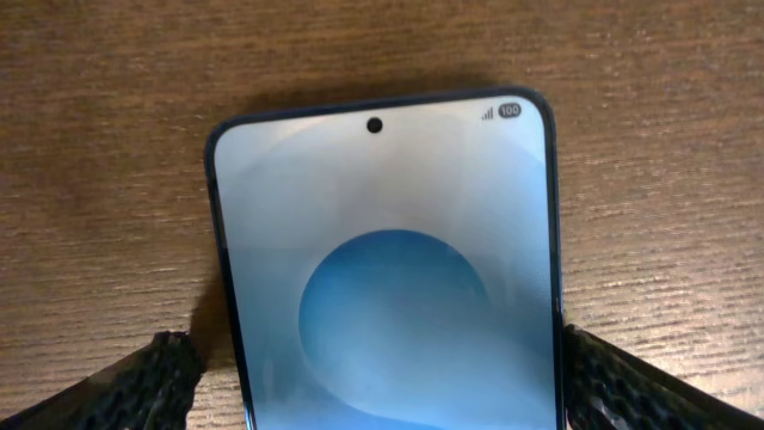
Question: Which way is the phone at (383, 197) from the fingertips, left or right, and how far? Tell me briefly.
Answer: Looks like 0.001 meters right.

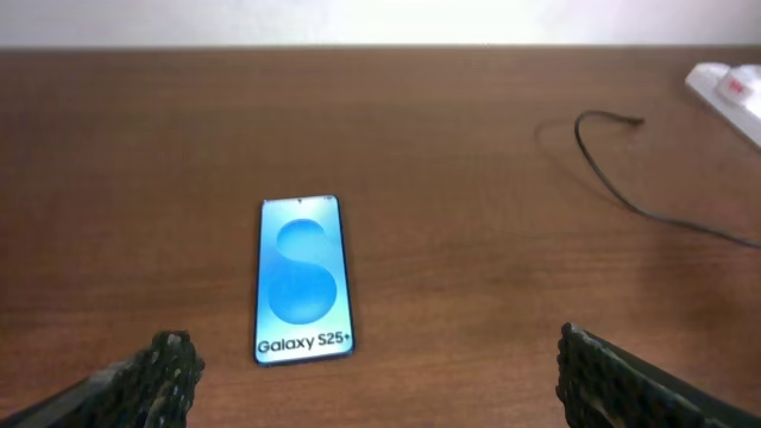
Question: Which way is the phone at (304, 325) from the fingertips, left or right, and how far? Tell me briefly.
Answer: Looks like 0.058 meters left.

